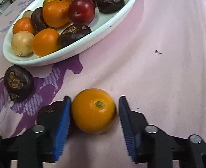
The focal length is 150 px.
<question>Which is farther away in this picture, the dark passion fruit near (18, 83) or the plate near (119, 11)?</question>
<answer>It would be the dark passion fruit.</answer>
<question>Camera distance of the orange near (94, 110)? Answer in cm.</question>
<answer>The camera is 11.2 cm from the orange near (94, 110).</answer>
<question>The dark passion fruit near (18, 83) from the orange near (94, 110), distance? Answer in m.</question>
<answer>Roughly 0.115 m.</answer>
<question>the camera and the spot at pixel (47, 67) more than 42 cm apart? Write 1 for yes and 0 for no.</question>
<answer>0</answer>
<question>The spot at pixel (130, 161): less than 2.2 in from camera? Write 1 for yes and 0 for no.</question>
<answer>0</answer>
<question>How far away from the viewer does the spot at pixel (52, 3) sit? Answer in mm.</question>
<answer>I'd say 203 mm.</answer>
